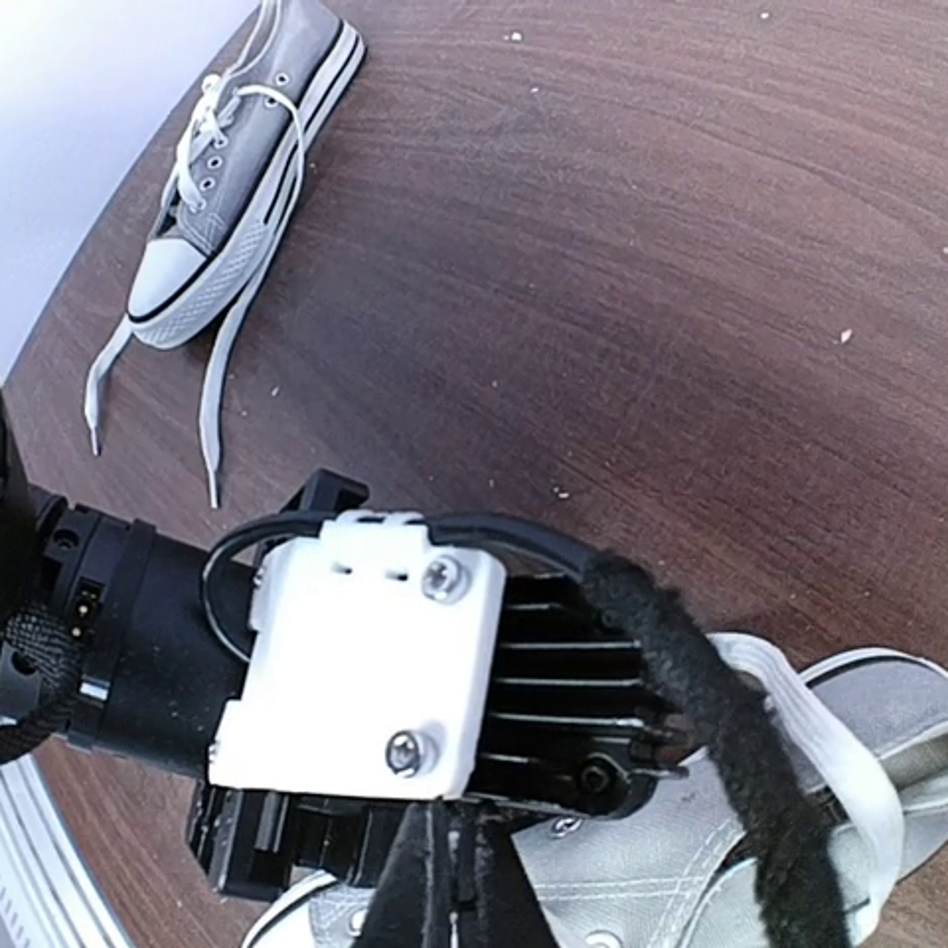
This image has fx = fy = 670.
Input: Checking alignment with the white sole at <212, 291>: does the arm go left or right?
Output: left
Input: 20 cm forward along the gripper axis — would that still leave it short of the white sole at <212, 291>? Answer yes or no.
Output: yes
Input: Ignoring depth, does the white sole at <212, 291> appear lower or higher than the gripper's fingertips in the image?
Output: higher
